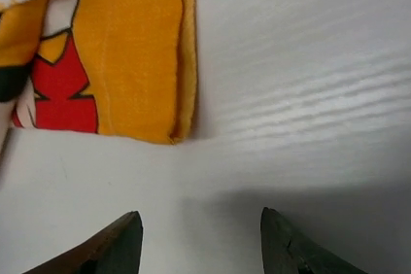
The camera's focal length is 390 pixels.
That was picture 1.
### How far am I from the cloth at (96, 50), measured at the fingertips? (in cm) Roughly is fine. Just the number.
10

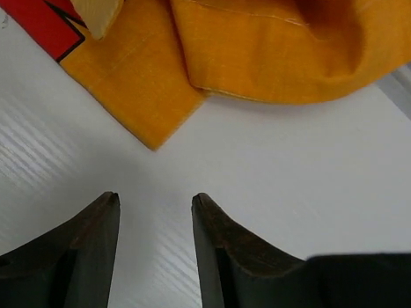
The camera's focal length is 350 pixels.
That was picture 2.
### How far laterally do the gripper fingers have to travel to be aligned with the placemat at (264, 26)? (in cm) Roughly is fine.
right 6

